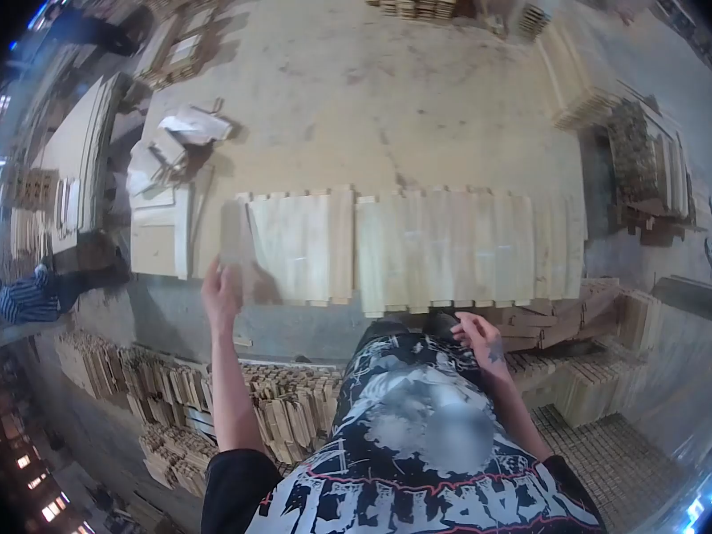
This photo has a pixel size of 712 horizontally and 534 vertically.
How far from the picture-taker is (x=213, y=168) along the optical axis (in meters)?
0.573

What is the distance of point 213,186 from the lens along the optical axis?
0.579m

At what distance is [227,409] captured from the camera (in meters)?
0.374

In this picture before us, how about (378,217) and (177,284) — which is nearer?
(378,217)

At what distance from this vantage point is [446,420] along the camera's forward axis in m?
0.284

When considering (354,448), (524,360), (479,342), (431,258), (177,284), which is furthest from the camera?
(177,284)

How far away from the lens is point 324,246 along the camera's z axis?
0.552m

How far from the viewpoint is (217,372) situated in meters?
0.407

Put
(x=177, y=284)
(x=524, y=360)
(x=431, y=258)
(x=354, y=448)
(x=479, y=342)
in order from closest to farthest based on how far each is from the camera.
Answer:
(x=354, y=448)
(x=479, y=342)
(x=431, y=258)
(x=524, y=360)
(x=177, y=284)

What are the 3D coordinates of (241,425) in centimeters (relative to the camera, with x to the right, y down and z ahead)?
(-19.0, 25.9, 36.5)

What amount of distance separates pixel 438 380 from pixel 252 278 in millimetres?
440

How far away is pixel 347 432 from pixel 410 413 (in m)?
0.081

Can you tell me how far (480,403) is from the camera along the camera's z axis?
309mm

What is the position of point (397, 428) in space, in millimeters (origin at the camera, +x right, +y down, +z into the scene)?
(47, 189, 277)

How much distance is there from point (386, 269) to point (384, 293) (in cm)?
4.9

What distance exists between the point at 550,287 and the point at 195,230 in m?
0.846

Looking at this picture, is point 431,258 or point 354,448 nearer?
point 354,448

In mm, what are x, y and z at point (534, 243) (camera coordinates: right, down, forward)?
(374, -52, 487)

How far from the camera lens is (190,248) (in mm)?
599

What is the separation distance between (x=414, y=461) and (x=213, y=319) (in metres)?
0.403

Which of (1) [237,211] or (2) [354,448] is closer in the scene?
(2) [354,448]

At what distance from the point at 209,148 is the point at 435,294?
62.9 centimetres

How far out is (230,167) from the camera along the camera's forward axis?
0.567m
